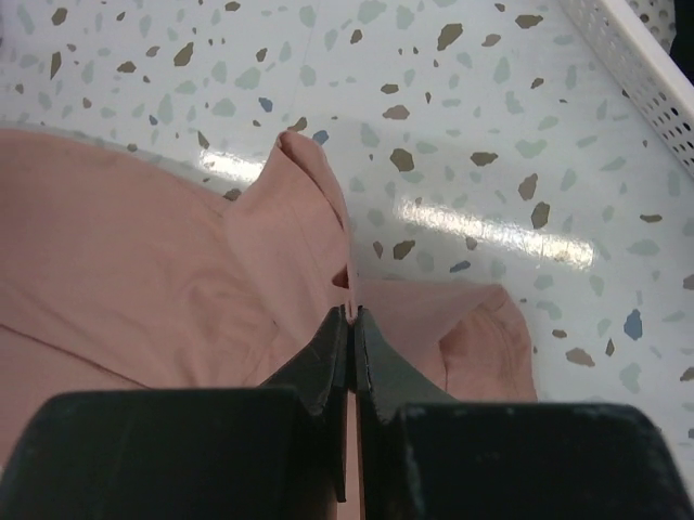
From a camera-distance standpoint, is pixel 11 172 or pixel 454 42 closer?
pixel 454 42

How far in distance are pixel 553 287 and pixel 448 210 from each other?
0.318 ft

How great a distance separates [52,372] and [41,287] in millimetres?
82

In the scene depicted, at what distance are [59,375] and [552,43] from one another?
513 mm

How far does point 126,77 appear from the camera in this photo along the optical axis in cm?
38.5

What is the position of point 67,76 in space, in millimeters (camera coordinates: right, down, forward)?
(-272, -180, 397)

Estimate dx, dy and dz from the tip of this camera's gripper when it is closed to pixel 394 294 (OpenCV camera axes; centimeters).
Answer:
(3.1, 0.3, 18.4)

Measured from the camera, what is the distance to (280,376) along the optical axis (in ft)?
0.283

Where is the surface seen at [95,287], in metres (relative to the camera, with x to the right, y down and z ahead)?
(-0.241, 0.019, 0.393)

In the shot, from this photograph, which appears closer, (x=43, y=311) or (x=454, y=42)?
(x=454, y=42)

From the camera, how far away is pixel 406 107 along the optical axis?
1.102ft

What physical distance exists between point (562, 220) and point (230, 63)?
0.988 ft

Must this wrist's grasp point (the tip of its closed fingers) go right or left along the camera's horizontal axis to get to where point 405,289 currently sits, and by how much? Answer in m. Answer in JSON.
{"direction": "right", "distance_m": 0.040}

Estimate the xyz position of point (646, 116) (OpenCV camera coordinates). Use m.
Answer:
(0.202, -0.104, 0.292)

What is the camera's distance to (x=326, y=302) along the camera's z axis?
0.175 metres

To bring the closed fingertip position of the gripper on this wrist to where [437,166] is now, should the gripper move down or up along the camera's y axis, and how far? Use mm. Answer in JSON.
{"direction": "up", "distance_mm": 96}

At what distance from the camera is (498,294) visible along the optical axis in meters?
0.316

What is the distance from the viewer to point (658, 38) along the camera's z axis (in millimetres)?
297

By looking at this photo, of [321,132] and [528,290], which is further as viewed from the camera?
[321,132]

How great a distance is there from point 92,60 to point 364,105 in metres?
0.265

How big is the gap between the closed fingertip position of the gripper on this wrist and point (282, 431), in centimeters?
11.3

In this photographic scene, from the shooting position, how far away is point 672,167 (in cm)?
29.9

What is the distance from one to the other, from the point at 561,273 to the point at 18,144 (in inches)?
19.85

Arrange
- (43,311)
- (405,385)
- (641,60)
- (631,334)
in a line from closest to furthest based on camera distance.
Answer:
1. (405,385)
2. (641,60)
3. (631,334)
4. (43,311)

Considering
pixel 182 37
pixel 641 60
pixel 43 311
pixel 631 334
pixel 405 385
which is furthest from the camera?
pixel 43 311

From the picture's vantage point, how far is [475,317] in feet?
1.050

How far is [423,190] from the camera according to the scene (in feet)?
1.096
